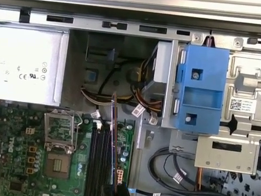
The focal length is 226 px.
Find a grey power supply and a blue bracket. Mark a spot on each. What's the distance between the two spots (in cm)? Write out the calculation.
Grey power supply: at (3, 63), depth ≈ 23.6 cm
Blue bracket: at (201, 86), depth ≈ 21.2 cm
Gap in the image plane ≈ 20.1 cm
Depth gap = 23.6 - 21.2 = 2.4 cm
Straight-line distance = sqrt(gap in the image plane^2 + depth gap^2) = sqrt(20.1^2 + 2.4^2) = 20.2 cm
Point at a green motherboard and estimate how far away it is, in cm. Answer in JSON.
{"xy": [25, 155], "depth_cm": 38.1}
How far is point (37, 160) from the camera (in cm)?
37.3
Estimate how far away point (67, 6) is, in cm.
21.6
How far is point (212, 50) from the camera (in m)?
0.211
